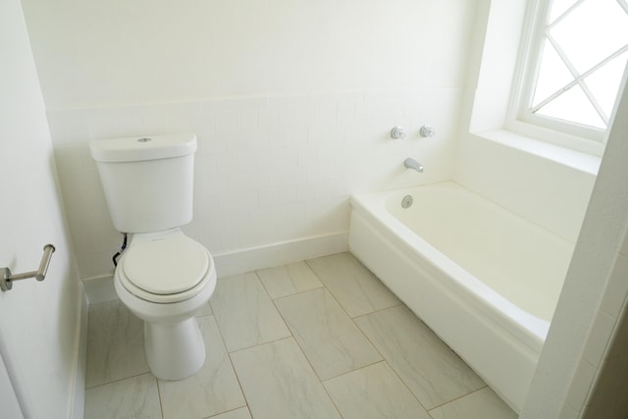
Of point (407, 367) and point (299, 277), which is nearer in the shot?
point (407, 367)

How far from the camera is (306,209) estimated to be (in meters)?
2.62

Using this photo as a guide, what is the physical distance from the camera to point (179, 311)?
5.40ft

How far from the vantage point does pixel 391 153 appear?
2.68 metres

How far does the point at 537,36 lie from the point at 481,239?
3.88 ft

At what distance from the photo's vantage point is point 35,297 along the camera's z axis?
4.20ft

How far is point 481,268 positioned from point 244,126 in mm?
1537

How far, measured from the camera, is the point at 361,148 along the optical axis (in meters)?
2.59

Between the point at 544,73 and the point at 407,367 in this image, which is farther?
the point at 544,73

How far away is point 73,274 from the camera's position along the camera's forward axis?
203cm

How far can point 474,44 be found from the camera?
258cm

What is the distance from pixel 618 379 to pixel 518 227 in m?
1.35

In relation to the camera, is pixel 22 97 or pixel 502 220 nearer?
pixel 22 97

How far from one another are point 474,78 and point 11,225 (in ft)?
7.87

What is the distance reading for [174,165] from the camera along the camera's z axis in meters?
1.99

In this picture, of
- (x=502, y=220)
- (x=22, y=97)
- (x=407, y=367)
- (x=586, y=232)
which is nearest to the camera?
(x=586, y=232)

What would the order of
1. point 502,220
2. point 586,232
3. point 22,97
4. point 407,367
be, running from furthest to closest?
point 502,220, point 407,367, point 22,97, point 586,232

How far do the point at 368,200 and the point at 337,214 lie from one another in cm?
22

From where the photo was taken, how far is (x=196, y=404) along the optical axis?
1734 millimetres

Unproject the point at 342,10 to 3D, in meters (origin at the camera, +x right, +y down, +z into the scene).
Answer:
(0.15, -1.00, 2.25)

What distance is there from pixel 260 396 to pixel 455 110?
77.9 inches

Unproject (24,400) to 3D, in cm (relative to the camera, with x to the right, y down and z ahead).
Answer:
(-66, 43, 101)

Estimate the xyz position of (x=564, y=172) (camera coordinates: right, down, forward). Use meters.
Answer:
(1.22, -0.18, 2.17)
